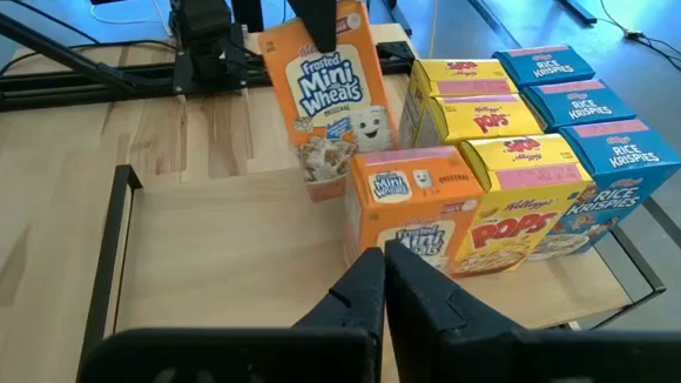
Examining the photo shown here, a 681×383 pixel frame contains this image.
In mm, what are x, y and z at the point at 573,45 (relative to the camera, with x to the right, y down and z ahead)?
(1755, -1101, 2795)

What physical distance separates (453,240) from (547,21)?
347.7 centimetres

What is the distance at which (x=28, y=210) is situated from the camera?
0.510m

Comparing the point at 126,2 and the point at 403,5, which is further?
the point at 403,5

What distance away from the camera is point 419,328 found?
0.227ft

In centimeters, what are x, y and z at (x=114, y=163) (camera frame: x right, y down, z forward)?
(-33.5, -4.1, 56.8)

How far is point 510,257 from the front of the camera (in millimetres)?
299

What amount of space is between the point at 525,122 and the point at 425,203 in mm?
105

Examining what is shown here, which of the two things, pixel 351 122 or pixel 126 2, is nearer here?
pixel 351 122

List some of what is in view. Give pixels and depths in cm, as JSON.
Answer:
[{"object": "shelf", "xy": [224, 261], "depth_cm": 31.6}]

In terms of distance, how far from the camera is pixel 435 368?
62mm

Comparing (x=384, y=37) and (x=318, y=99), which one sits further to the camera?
(x=384, y=37)

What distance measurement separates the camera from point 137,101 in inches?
25.84

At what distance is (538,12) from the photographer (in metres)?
3.089

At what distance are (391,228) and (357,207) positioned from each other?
2.4 cm

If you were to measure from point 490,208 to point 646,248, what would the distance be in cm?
185.9

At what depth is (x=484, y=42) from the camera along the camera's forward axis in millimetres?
2726

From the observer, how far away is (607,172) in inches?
9.27
